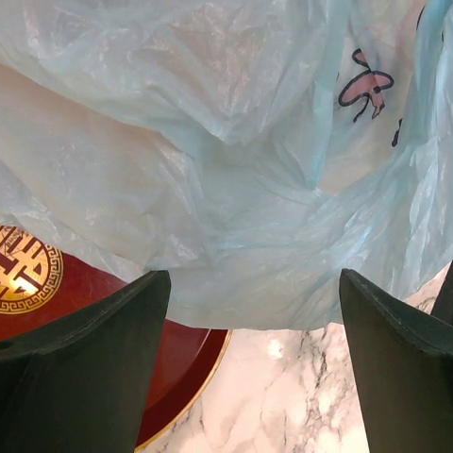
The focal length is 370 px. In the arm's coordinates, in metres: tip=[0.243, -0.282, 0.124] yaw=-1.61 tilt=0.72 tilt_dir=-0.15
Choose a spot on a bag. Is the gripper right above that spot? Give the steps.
Bag: at (252, 148)
Where the gripper would land: (252, 277)
Error right in the picture ≈ -0.001 m
Error up in the picture ≈ 0.050 m
Picture right, in the arm's axes = (cos(yaw), sin(yaw)) = (cos(-1.61), sin(-1.61)) = (-0.039, -0.999)
Picture up, in the arm's axes = (-sin(yaw), cos(yaw)) = (0.999, -0.039)
Move = error right × picture right + error up × picture up = -0.001 × (-0.039, -0.999) + 0.050 × (0.999, -0.039) = (0.050, -0.001) m
Goal = tip + move = (0.243, -0.282) + (0.050, -0.001) = (0.293, -0.283) m
Distance to move = √(0.050² + (-0.001)²) = 0.050 m
Lined up (within 0.02 m)? 0.050 ≥ 0.02, so no
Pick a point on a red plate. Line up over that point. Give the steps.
Red plate: at (22, 283)
Where the gripper would land: (252, 277)
Error right in the picture ≈ -0.148 m
Error up in the picture ≈ -0.031 m
Picture right, in the arm's axes = (cos(yaw), sin(yaw)) = (cos(-1.61), sin(-1.61)) = (-0.039, -0.999)
Picture up, in the arm's axes = (-sin(yaw), cos(yaw)) = (0.999, -0.039)
Move = error right × picture right + error up × picture up = -0.148 × (-0.039, -0.999) + (-0.031) × (0.999, -0.039) = (-0.025, 0.149) m
Goal = tip + move = (0.243, -0.282) + (-0.025, 0.149) = (0.218, -0.133) m
Distance to move = √((-0.025)² + 0.149²) = 0.151 m
Already lined up (within 0.02 m)? 0.151 ≥ 0.02, so no
